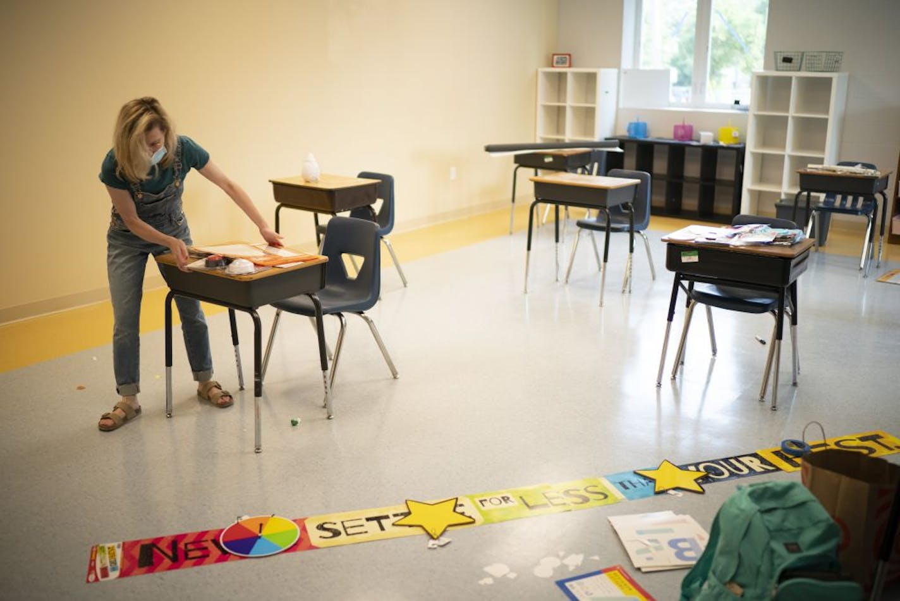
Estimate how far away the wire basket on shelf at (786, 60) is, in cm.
781.6
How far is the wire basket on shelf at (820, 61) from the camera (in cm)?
770.3
